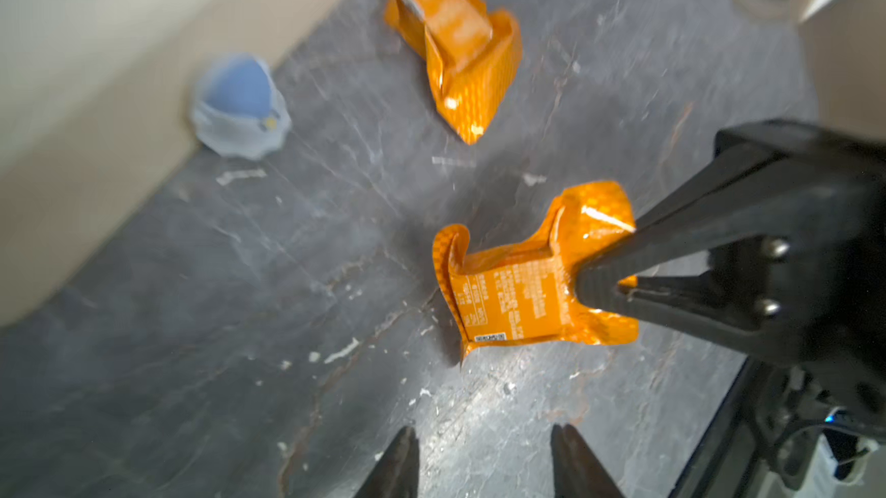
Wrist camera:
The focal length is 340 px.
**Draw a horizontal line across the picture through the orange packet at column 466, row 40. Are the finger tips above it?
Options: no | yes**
no

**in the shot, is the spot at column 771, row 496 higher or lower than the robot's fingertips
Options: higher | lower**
lower

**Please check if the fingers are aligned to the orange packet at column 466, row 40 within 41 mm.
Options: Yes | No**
No

